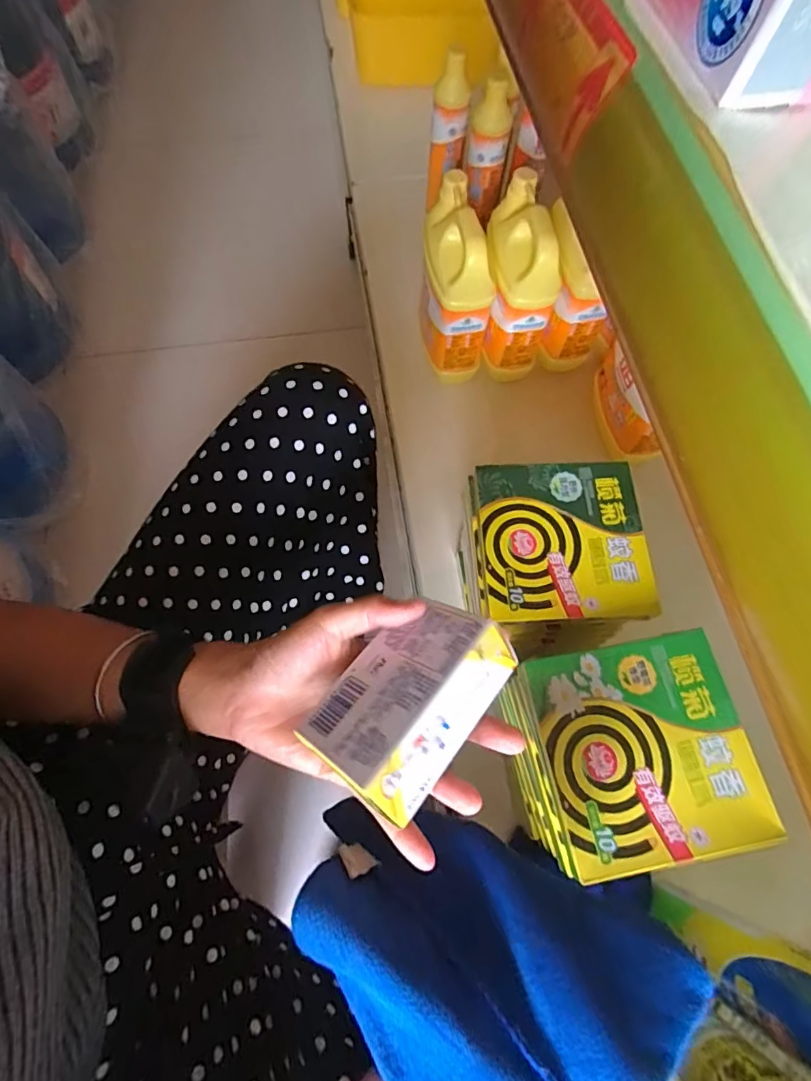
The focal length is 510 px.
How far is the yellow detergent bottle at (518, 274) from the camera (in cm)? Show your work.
Edge pixels: (526, 167), (520, 377)
Physical size ~ 26.9 cm
Apparent size = sqrt((526 - 520)**2 + (377 - 167)**2) = 210 px
Depth = focal length * physical size / apparent size = 510 * 26.9 / 210 = 65.3 cm
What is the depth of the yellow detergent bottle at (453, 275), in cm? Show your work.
Edge pixels: (460, 169), (452, 380)
Physical size ~ 27.2 cm
Apparent size = sqrt((460 - 452)**2 + (380 - 169)**2) = 211 px
Depth = focal length * physical size / apparent size = 510 * 27.2 / 211 = 65.7 cm
